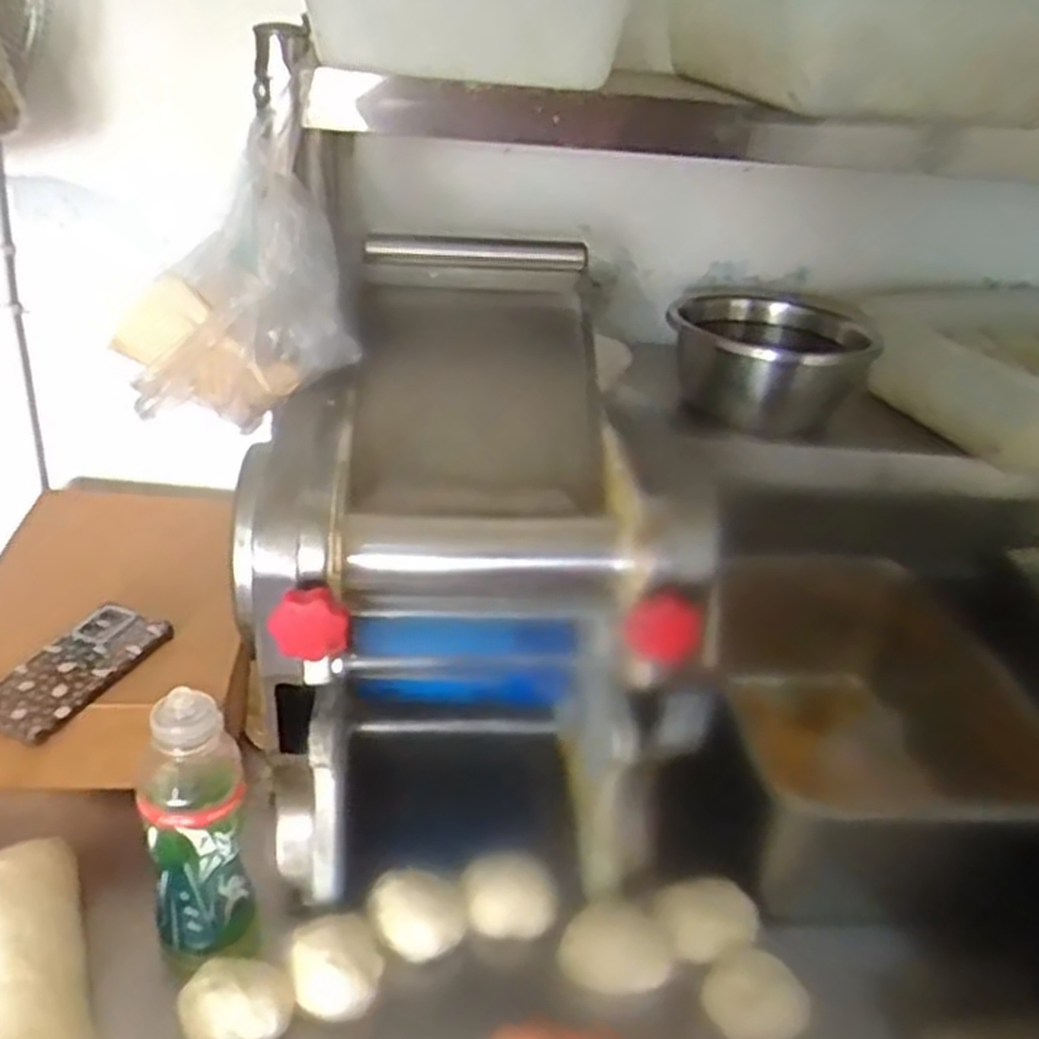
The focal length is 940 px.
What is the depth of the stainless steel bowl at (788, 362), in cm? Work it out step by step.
Edge pixels: (676, 352), (881, 352)
Real size: about 19.9 cm
Size in pixels = 881 - 676 = 205 px
Depth = focal length * real size / size in pixels = 940 * 19.9 / 205 = 91.2 cm
